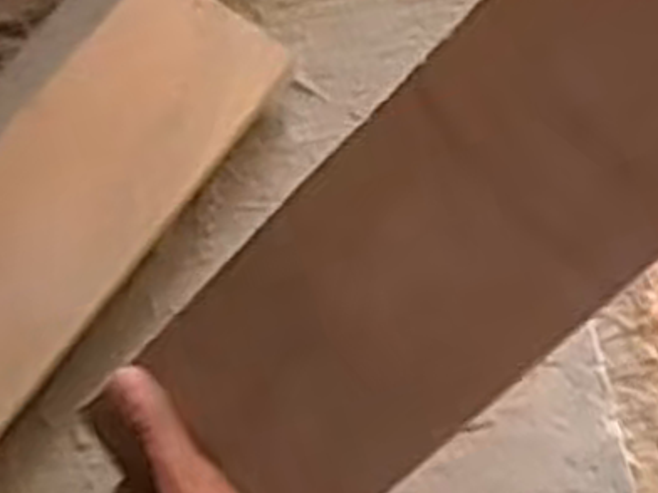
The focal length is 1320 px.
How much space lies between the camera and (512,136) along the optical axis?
1.540ft

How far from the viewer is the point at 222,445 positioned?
543mm

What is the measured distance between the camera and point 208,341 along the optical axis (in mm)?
546

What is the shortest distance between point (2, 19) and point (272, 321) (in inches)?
18.44

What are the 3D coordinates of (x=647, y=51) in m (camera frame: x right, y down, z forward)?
(0.108, -0.067, 0.442)

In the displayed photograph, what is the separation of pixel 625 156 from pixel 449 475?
0.306m

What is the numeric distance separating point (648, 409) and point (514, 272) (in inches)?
13.52

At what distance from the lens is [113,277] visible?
31.87 inches

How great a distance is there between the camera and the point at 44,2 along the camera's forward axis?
907 mm

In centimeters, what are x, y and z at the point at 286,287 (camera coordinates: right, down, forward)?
(-1.6, 1.6, 51.8)

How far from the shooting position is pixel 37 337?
30.78 inches

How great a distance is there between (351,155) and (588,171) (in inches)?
3.68

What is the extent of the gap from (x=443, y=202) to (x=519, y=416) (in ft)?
0.880

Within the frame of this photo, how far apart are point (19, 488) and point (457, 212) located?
1.336 feet

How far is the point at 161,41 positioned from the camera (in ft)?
2.733

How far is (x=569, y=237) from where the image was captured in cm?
46.5

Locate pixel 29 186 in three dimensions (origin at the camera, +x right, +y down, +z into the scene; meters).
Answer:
(-0.173, -0.035, 0.787)

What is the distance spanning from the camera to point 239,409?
0.538m

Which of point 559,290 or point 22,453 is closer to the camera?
point 559,290
